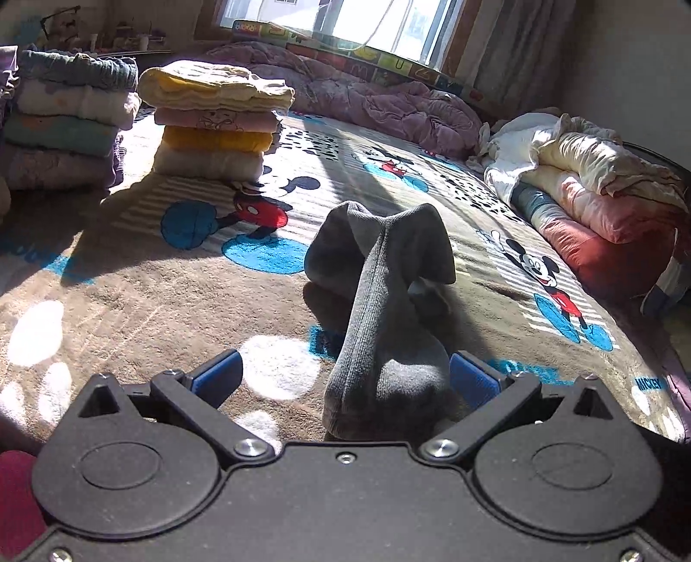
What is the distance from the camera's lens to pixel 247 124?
46.8cm

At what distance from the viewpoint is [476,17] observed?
51.88 inches

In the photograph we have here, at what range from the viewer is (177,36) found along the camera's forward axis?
1.30 metres

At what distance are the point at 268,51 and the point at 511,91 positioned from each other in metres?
1.43

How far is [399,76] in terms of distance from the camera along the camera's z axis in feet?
5.10

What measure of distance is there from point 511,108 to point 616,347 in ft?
5.60

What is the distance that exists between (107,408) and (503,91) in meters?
2.16

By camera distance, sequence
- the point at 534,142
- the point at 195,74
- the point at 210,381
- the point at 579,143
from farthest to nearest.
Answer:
the point at 534,142 > the point at 579,143 > the point at 195,74 > the point at 210,381

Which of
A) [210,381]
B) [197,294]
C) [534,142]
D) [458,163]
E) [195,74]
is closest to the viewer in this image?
[210,381]

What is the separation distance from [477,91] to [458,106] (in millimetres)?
314

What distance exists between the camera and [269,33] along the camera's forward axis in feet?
4.47

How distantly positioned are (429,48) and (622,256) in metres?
1.63

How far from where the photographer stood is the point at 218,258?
13.65 inches

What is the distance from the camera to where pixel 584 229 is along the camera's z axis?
715 mm

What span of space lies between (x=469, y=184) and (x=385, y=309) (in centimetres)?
101.0

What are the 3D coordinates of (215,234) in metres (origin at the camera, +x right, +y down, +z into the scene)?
(-0.166, -0.055, 0.380)

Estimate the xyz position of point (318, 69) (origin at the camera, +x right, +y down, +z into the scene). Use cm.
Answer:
(-14.9, -109.4, 143.2)

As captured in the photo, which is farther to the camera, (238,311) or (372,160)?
(372,160)

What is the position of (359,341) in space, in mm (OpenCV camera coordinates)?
(9, 43, 221)

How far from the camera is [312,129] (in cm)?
104.5

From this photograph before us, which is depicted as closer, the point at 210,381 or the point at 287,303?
the point at 210,381

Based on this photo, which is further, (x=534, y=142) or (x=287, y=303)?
(x=534, y=142)

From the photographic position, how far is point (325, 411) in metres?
0.21
